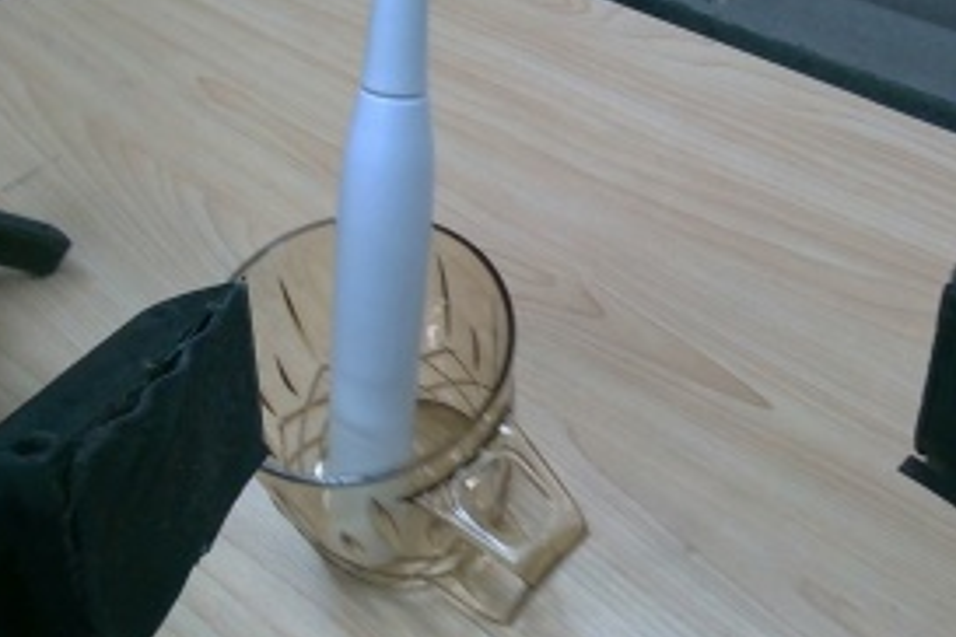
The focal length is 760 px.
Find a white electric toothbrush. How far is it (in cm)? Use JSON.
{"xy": [383, 222], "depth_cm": 18.1}
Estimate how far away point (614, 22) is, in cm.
42.4
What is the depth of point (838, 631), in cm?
23.3
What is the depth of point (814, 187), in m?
0.347
